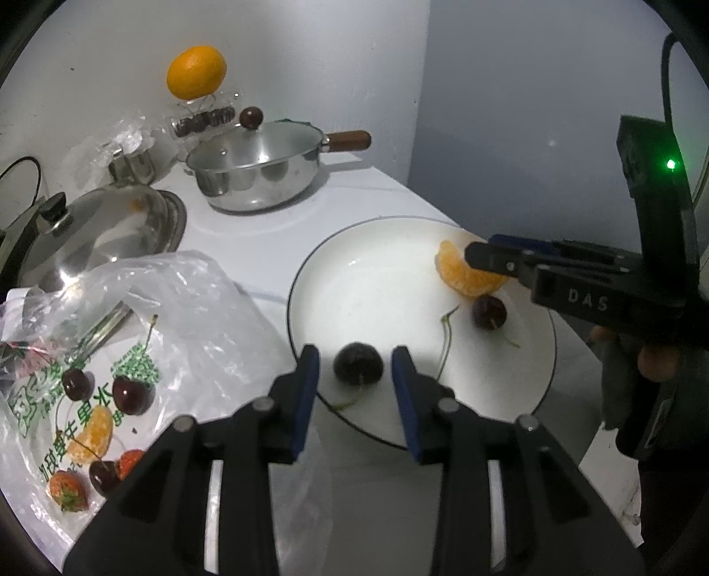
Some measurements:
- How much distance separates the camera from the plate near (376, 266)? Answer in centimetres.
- ~21.7 cm.
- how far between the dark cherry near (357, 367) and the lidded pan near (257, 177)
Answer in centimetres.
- ~20.7 cm.
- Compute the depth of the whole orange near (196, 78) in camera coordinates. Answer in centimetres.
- ~24.3 cm.
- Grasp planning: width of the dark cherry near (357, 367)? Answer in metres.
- ~0.027 m.
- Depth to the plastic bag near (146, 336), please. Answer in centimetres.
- ~16.7 cm.
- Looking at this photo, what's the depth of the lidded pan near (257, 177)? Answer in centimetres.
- ~24.2 cm.
